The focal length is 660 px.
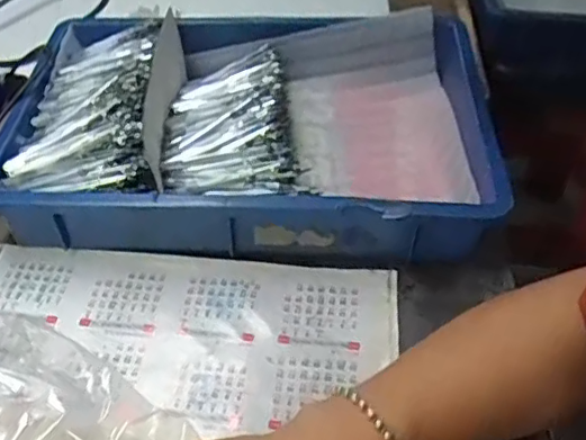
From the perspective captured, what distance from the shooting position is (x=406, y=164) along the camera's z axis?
0.66 m

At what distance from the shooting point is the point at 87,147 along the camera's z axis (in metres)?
0.56

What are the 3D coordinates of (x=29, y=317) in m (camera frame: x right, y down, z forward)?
(-0.218, 0.081, 0.528)

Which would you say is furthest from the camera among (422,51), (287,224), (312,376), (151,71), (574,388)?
(422,51)

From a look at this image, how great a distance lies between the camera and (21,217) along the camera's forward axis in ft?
1.77

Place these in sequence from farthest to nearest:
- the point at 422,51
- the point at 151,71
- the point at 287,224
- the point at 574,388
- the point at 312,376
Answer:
1. the point at 422,51
2. the point at 151,71
3. the point at 287,224
4. the point at 312,376
5. the point at 574,388

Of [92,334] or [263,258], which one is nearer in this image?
[92,334]

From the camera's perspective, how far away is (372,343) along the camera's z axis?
516 millimetres

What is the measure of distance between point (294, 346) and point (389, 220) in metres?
0.12

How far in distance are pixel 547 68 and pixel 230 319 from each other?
547mm

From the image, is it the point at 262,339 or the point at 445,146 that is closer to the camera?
the point at 262,339

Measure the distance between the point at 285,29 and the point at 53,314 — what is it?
0.39 metres

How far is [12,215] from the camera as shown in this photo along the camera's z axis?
54.3 cm

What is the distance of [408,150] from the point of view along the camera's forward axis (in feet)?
2.22

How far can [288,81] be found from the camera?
0.75 m

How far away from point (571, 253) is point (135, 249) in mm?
983

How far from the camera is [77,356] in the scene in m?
0.50

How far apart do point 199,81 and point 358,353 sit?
35.4 cm

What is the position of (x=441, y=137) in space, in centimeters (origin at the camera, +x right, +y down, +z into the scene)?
(14.1, -7.9, 65.2)

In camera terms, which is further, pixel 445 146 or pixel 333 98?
pixel 333 98

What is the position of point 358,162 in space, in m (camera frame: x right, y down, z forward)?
(0.064, -0.057, 0.670)

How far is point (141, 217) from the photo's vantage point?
1.743ft

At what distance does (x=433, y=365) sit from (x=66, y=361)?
280mm
